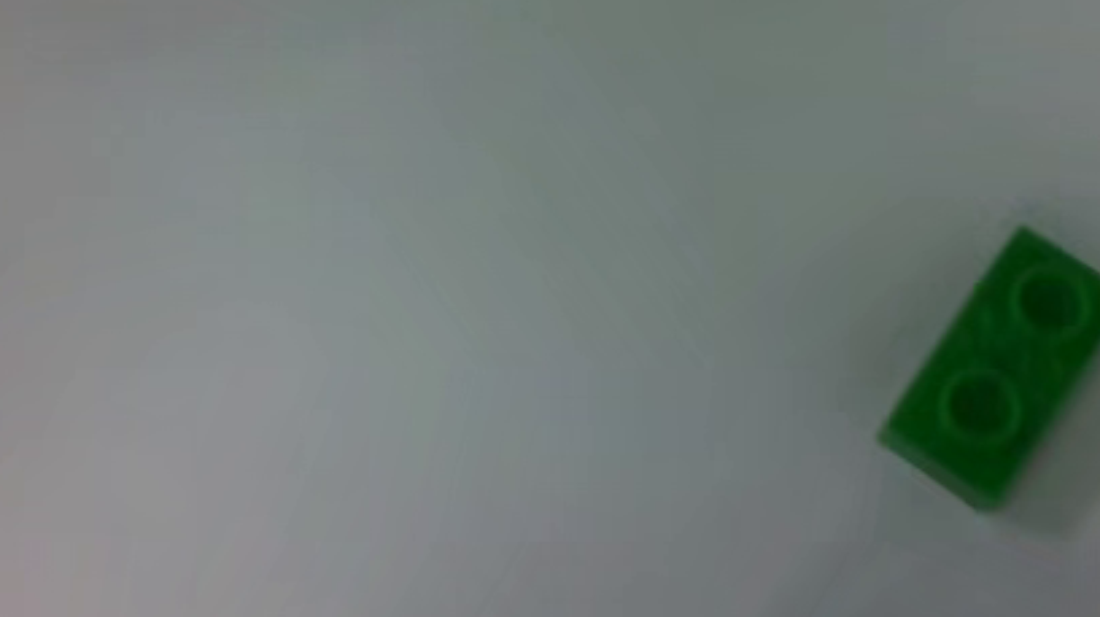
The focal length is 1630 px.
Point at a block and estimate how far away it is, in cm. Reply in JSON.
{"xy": [982, 405], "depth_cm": 19.7}
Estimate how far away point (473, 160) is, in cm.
21.9
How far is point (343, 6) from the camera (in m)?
0.227
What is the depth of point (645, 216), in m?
0.215
